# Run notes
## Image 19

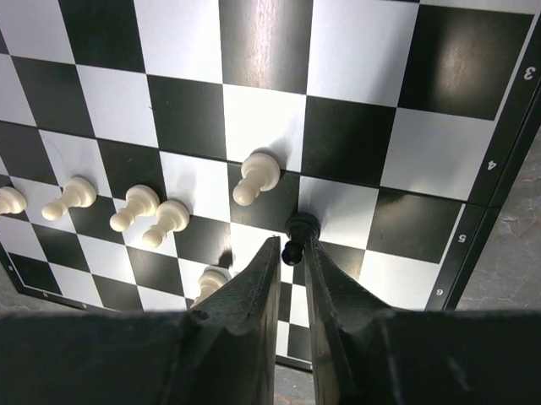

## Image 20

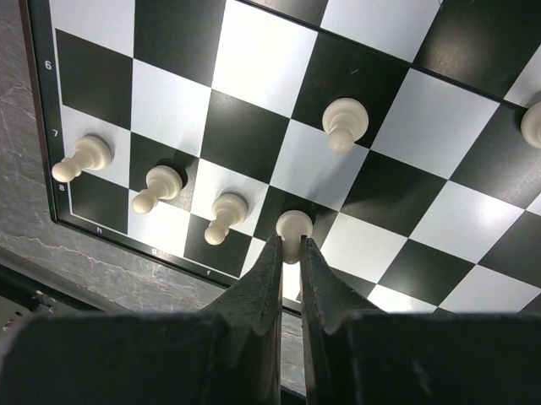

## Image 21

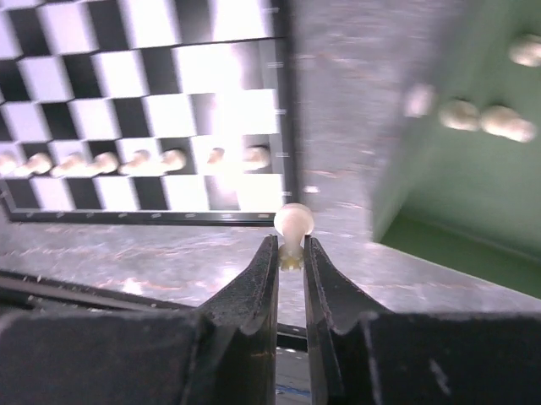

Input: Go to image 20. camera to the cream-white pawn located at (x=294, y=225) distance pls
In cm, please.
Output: 15.3
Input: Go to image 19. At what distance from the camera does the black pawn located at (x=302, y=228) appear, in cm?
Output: 15.4
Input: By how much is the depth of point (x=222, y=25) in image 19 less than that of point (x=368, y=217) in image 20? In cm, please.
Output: 2.6
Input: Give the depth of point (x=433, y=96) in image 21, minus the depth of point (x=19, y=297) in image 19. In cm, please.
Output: -6.6
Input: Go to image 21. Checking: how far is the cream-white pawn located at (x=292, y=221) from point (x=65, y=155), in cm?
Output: 24.6
